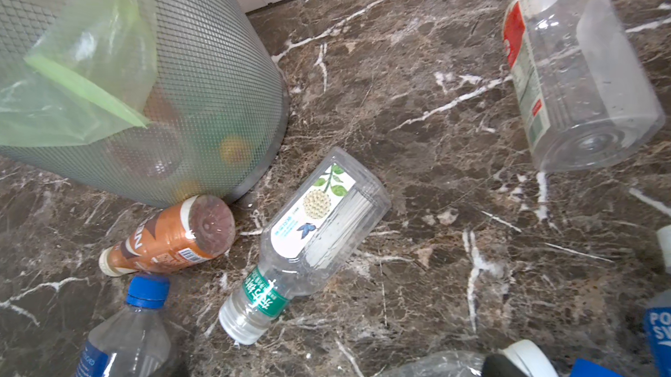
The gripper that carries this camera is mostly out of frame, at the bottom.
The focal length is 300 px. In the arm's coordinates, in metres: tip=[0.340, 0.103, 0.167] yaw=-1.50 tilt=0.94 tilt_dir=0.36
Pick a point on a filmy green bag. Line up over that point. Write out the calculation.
Filmy green bag: pixel (22, 88)
Where the gripper would land: (406, 355)
Gap right in the image: about -0.160 m
Gap up in the image: about 0.125 m
Image right, in the arm's axes = (cos(yaw), sin(yaw)) = (cos(-1.50), sin(-1.50)) = (0.071, -0.997)
Image up, in the arm's axes = (-sin(yaw), cos(yaw)) = (0.997, 0.071)
Move = gap right * image right + gap up * image up = -0.160 * (0.071, -0.997) + 0.125 * (0.997, 0.071) = (0.113, 0.168) m
Goal = tip + move = (0.340, 0.103) + (0.113, 0.168) = (0.453, 0.271) m
Length of the move = sqrt(0.113^2 + 0.168^2) = 0.202 m
Lined up to begin with (within 0.02 m)? 0.202 >= 0.02, so no
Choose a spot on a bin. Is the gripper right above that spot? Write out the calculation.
Bin: pixel (208, 74)
Where the gripper would land: (406, 355)
Gap right in the image: about -0.116 m
Gap up in the image: about 0.190 m
Image right, in the arm's axes = (cos(yaw), sin(yaw)) = (cos(-1.50), sin(-1.50)) = (0.071, -0.997)
Image up, in the arm's axes = (-sin(yaw), cos(yaw)) = (0.997, 0.071)
Move = gap right * image right + gap up * image up = -0.116 * (0.071, -0.997) + 0.190 * (0.997, 0.071) = (0.181, 0.129) m
Goal = tip + move = (0.340, 0.103) + (0.181, 0.129) = (0.521, 0.232) m
Length of the move = sqrt(0.181^2 + 0.129^2) = 0.222 m
Lined up (within 0.02 m)? 0.222 >= 0.02, so no
